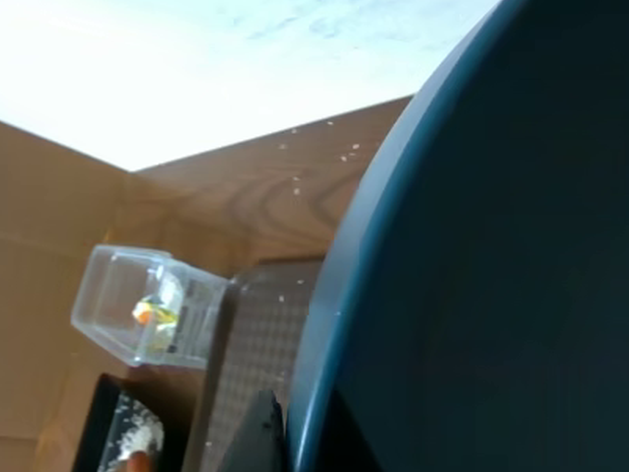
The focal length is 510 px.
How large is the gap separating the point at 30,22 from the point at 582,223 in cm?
65.3

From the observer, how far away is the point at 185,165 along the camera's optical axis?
0.891 metres

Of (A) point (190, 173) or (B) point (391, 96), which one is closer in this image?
(B) point (391, 96)

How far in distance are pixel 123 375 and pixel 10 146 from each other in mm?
543

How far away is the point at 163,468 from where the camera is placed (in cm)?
58.5

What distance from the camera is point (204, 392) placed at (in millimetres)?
586

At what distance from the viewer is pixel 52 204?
3.480 feet

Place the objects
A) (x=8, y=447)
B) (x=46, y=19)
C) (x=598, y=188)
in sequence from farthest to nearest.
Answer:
(x=8, y=447) → (x=46, y=19) → (x=598, y=188)

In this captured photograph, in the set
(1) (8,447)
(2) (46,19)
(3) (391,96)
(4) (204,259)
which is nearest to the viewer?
(3) (391,96)

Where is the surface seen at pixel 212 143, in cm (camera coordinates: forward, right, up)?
(79.5, -15.9, 14.4)

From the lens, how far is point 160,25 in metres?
0.505

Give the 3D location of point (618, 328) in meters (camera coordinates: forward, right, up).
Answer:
(0.137, 0.081, -0.025)

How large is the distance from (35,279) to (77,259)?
92 millimetres

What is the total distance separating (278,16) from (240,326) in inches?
13.16

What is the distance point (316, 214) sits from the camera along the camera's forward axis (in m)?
0.547

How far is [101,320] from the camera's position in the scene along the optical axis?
2.570ft

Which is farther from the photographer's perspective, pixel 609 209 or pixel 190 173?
pixel 190 173

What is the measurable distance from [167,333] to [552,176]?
0.531 metres

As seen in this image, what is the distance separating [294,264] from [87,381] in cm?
63.3

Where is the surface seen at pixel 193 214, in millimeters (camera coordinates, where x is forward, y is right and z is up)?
(801, -191, 34)

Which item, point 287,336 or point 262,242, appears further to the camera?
point 262,242

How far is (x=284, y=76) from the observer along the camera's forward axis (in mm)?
517

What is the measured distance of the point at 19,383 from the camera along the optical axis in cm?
102.6
